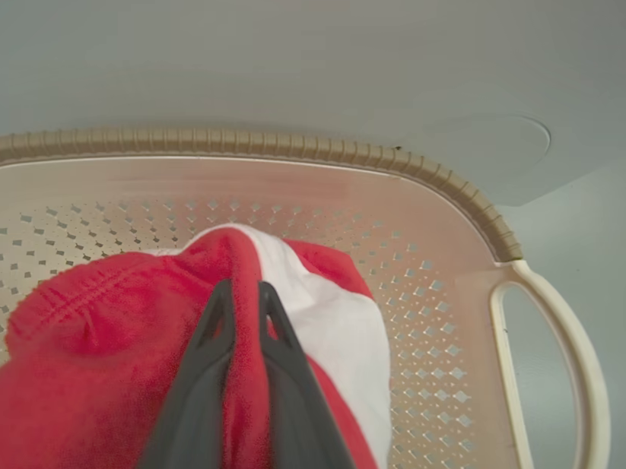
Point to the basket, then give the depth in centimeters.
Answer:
(177, 141), 15.7 centimeters

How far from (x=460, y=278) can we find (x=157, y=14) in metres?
0.175

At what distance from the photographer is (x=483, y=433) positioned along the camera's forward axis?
0.572 ft

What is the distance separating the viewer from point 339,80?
0.629 feet

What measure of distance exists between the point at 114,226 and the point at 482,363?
0.196 meters

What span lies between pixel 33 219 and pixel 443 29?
0.212 meters

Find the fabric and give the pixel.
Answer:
(93,343)

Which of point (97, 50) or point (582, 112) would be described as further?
point (582, 112)

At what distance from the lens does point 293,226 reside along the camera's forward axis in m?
0.223

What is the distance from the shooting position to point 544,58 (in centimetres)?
18.6

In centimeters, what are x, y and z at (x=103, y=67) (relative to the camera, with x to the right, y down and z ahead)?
(-10.1, -8.2, 16.6)

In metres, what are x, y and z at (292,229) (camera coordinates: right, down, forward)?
(-0.013, -0.003, 0.225)

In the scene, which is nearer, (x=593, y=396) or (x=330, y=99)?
(x=593, y=396)

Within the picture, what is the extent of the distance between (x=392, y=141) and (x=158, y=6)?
0.533 feet

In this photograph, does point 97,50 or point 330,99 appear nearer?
point 97,50

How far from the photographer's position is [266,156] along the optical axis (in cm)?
17.6

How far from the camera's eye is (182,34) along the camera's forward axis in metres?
0.153

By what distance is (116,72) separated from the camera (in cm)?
17.0

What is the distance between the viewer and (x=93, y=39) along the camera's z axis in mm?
150
